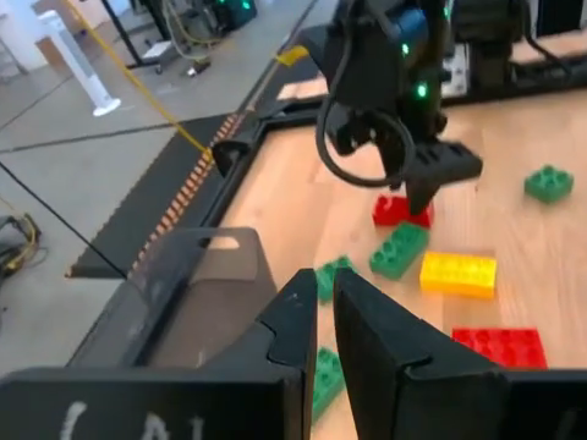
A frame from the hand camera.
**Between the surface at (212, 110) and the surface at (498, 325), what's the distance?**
119.1 inches or so.

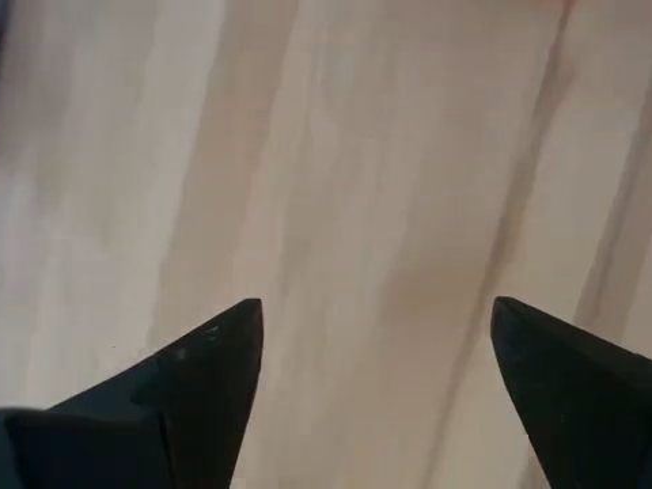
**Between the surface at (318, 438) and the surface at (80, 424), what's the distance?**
9.0 inches or so.

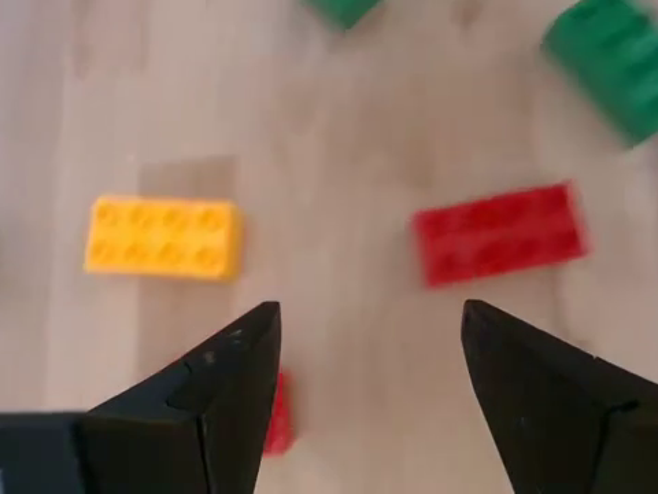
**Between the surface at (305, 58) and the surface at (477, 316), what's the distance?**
6.5 inches or so.

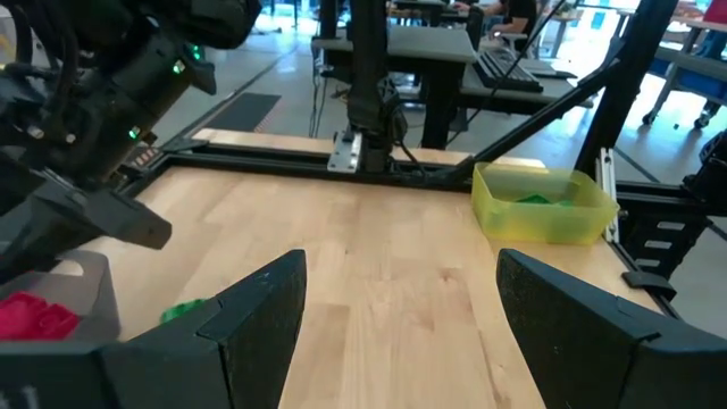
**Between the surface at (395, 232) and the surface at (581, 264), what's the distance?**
10.2 inches or so.

